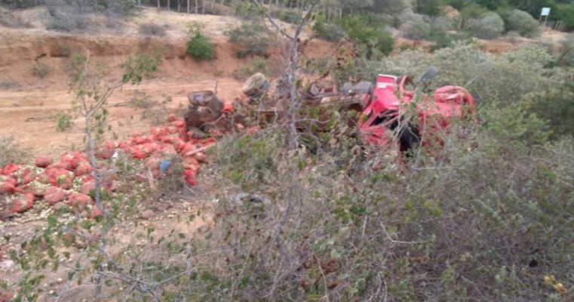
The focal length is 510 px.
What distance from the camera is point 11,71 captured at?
10.9 meters

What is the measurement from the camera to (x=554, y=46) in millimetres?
20031

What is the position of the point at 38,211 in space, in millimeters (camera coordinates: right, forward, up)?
(-2409, 4980, -588)

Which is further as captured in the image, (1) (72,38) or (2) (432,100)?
(1) (72,38)

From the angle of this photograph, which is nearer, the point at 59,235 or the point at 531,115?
the point at 59,235

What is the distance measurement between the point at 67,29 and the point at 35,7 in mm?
1797

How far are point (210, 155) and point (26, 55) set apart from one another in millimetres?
7561

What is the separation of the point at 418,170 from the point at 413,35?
648 inches

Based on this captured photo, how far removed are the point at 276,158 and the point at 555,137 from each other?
3.17 m

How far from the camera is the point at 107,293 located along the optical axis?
11.8 ft

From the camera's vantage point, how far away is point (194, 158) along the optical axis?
20.3 ft

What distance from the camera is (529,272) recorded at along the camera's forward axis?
9.14ft

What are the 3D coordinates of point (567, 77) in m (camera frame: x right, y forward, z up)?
(3.11, 5.70, 0.81)

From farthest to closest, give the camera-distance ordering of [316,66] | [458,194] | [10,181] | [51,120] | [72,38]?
[72,38], [51,120], [10,181], [458,194], [316,66]

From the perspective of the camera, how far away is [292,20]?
2.90m

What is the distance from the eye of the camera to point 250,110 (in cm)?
268

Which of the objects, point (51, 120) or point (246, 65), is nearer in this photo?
point (51, 120)

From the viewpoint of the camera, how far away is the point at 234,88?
11789mm

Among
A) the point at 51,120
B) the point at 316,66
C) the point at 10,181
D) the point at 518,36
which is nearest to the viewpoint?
the point at 316,66

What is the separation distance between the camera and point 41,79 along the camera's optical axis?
11000 millimetres

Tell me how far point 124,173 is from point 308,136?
2.98 m

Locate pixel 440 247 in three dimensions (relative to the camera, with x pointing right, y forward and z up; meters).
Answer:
(0.89, 3.00, -0.56)

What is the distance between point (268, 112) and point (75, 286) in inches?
73.1
